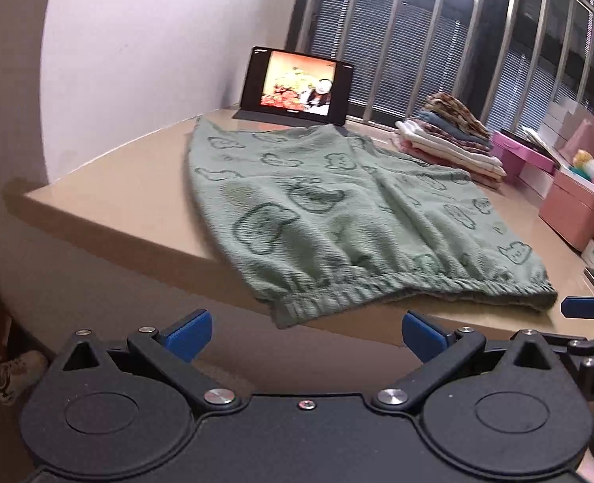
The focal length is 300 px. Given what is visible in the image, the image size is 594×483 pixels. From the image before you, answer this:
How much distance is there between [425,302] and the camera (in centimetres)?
22.4

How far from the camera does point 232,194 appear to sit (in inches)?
11.00

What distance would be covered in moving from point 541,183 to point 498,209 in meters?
0.32

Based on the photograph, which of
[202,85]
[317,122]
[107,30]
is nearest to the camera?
[107,30]

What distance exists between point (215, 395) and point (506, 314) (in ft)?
0.92

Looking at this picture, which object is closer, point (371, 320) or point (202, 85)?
point (371, 320)

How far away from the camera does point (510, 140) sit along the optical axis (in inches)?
27.24

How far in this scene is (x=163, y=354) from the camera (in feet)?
0.25

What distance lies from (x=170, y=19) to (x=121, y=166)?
0.28 meters

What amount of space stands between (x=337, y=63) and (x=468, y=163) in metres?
0.44

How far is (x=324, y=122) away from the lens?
74.6 cm

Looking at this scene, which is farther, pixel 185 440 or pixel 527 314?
pixel 527 314

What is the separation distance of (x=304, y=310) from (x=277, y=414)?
0.454 feet

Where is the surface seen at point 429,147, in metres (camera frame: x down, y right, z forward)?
(-0.215, 0.301, 0.606)

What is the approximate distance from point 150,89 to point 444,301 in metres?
0.52

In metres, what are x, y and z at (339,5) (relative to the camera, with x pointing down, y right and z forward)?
(-0.773, 0.132, 0.737)

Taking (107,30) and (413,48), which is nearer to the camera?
(107,30)

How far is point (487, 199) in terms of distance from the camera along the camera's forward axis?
463 mm

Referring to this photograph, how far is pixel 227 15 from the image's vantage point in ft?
1.74

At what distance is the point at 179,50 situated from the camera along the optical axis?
1.431 feet

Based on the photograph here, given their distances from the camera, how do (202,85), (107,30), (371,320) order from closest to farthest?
(371,320)
(107,30)
(202,85)

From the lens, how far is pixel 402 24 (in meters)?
0.72

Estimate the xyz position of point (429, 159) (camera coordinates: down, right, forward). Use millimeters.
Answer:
(-190, 307, 621)
